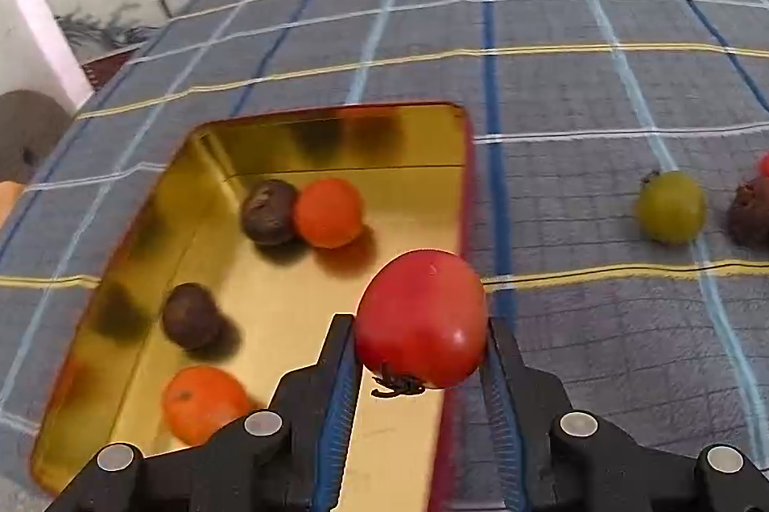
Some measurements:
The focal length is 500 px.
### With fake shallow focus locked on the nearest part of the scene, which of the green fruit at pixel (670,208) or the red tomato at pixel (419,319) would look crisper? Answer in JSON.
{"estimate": "the red tomato"}

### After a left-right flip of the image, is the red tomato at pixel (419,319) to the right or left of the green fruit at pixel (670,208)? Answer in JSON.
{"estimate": "right"}

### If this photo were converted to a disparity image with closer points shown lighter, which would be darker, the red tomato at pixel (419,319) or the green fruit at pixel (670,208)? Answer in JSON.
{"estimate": "the green fruit"}

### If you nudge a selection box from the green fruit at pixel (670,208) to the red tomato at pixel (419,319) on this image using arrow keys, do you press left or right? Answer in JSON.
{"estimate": "left"}

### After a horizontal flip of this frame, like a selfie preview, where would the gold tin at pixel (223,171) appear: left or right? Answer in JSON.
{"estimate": "right"}

